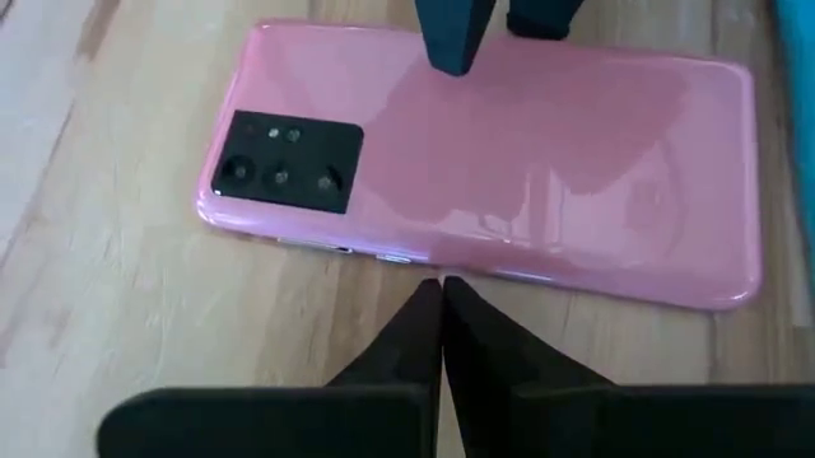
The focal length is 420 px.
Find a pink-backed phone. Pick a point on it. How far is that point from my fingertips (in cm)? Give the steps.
Where the fingertips would meet: at (446, 301), depth ≈ 10.9 cm
Pink-backed phone: at (555, 172), depth ≈ 12.4 cm
Forward = object depth - fingertip depth = 12.4 - 10.9 = 1.5 cm
Right of the fingertips ≈ 3.4 cm
Down from the fingertips ≈ -3.6 cm
Total distance = √(forward² + right² + down²) = √(1.5² + 3.4² + (-3.6)²) = 5.2 cm
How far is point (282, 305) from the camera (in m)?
0.131
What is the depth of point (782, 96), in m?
0.132
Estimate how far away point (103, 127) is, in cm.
15.0
